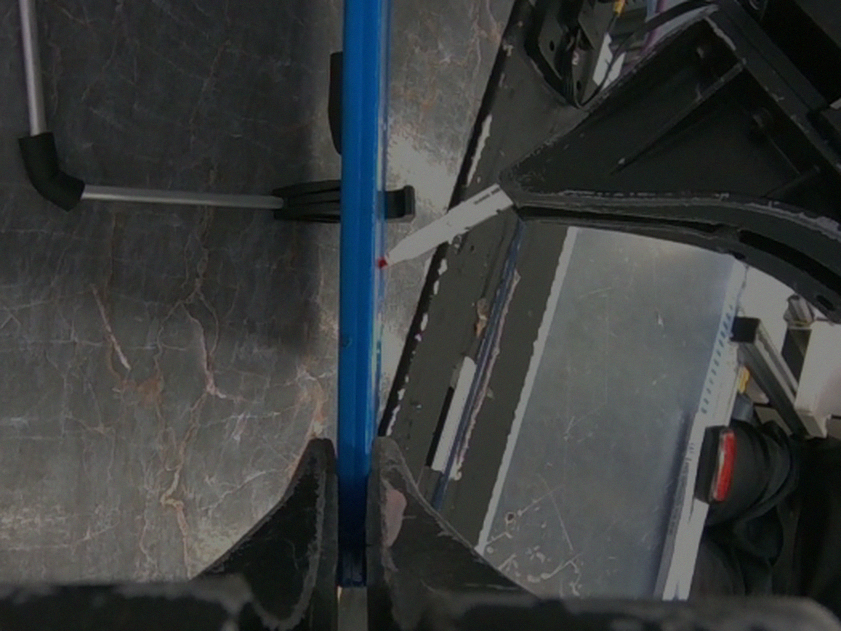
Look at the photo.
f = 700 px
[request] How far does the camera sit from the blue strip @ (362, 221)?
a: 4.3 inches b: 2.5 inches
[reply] a: 4.3 inches
